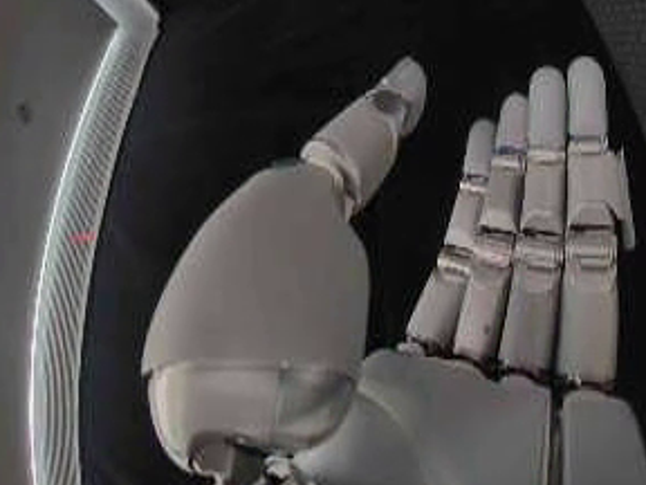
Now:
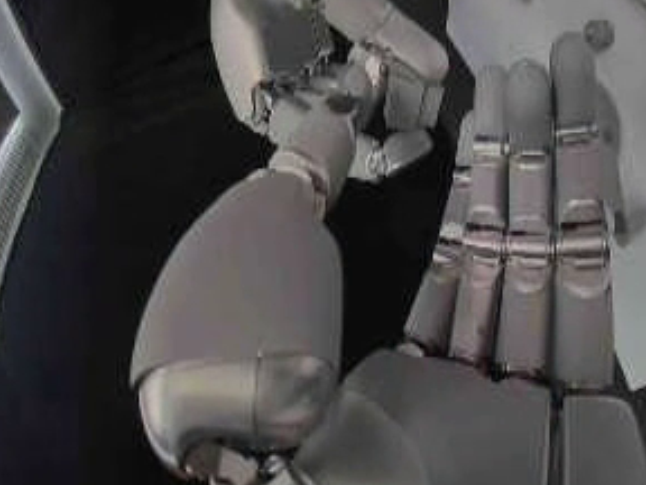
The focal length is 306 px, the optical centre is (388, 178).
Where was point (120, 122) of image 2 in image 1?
[217, 10]
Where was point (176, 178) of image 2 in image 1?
[276, 44]
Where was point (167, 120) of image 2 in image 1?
out of view
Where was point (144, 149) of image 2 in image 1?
[243, 26]
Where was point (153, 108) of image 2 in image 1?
out of view
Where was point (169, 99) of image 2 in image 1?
out of view
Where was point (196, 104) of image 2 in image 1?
out of view
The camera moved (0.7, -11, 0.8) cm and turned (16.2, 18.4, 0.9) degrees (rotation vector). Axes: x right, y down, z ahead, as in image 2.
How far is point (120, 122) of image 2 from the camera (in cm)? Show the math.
Same point in image 1: (217, 10)
Lens distortion: too large to triangulate
Estimated depth ≈ 118.5 cm
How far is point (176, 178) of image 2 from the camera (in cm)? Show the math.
Same point in image 1: (276, 44)
Lens distortion: too large to triangulate
Estimated depth ≈ 95.8 cm
